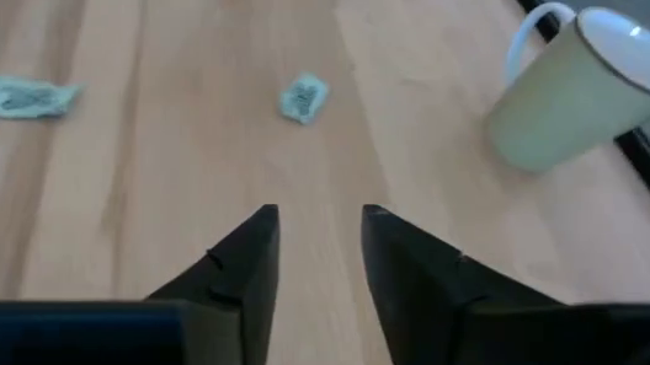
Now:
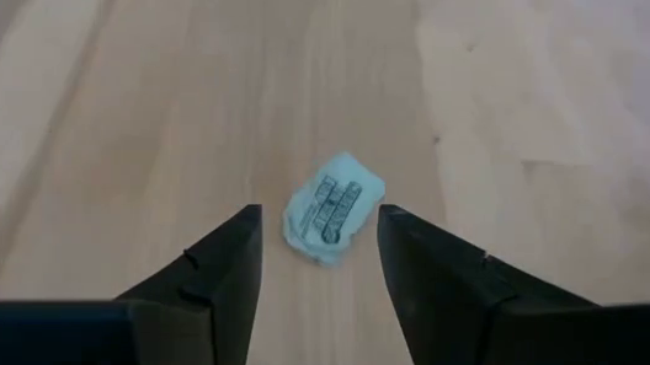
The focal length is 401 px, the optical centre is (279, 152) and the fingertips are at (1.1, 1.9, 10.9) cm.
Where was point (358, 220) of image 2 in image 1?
[317, 104]
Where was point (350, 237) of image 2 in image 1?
[314, 112]
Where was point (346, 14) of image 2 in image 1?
out of view
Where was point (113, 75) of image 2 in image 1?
[163, 31]
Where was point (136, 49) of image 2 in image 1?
[172, 16]
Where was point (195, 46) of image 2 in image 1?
[207, 14]
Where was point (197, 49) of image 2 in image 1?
[209, 17]
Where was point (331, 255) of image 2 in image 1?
[307, 120]
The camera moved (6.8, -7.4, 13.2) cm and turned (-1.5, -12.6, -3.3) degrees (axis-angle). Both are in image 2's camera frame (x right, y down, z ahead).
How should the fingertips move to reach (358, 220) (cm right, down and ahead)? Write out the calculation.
In image 1: (317, 104)
Lens distortion: small
Corrected for the turn = (317, 104) rotated by (1.5, 12.6, 3.3) degrees = (413, 96)
Disparity in y = 96 - 220 = -124 px
Pixels from centre = 96 - 152 = -56 px
Depth = (focal length * move down - pixels from centre * move ahead) / disparity = (401 * (-7.4) - (-56) * 13.2) / (-124) = (-2967.4 - (-739.2)) / (-124) = -2228.2 / (-124) = 18.0 cm
Right of the camera = (x - centre x) * depth / focal length = (358 - 279) * 18.0 / 401 = 3.5 cm
Down from the camera = (y - centre y) * depth / focal length = (220 - 152) * 18.0 / 401 = 3.1 cm
Offset = (right, down, depth) - fingertips = (3.5, 3.1, 18.0) - (1.1, 1.9, 10.9) = (2.4, 1.2, 7.1) cm
Between the fingers? no
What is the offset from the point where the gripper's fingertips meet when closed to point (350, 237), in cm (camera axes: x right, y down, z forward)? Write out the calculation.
In image 1: (314, 112)
Lens distortion: small
Corrected for the turn = (314, 112) rotated by (1.5, 12.6, 3.3) degrees = (409, 104)
Disparity in y = 104 - 237 = -133 px
Pixels from centre = 104 - 152 = -48 px
Depth = (focal length * move down - pixels from centre * move ahead) / disparity = (401 * (-7.4) - (-48) * 13.2) / (-133) = (-2967.4 - (-633.6)) / (-133) = -2333.8 / (-133) = 17.5 cm
Right of the camera = (x - centre x) * depth / focal length = (350 - 279) * 17.5 / 401 = 3.1 cm
Down from the camera = (y - centre y) * depth / focal length = (237 - 152) * 17.5 / 401 = 3.7 cm
Offset = (right, down, depth) - fingertips = (3.1, 3.7, 17.5) - (1.1, 1.9, 10.9) = (2.0, 1.8, 6.6) cm
Between the fingers? no
